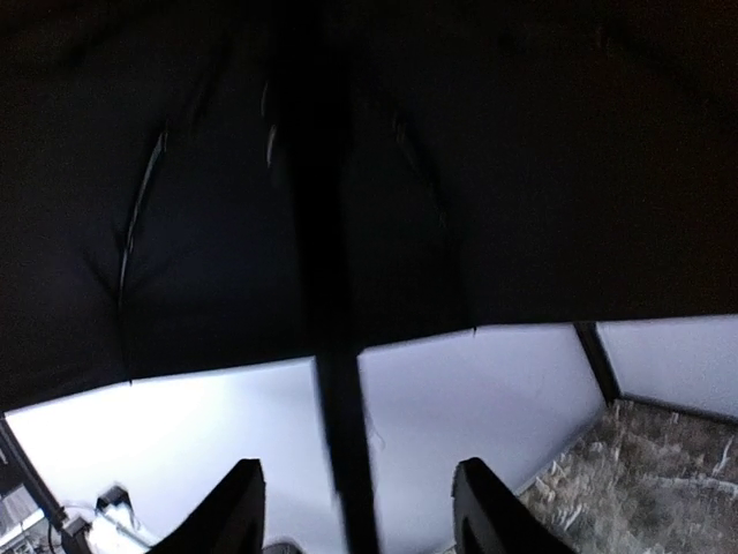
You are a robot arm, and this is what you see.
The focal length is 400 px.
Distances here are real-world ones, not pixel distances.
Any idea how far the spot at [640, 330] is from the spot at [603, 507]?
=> ~29.5 cm
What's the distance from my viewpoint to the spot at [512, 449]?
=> ~62.8 cm
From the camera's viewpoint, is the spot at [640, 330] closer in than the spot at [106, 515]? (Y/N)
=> N
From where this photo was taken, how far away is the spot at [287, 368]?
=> ~57.8 cm
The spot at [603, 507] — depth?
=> ~43.6 cm
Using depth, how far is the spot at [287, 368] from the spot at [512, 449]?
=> ~42.3 cm
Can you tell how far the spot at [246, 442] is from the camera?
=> ~55.3 cm
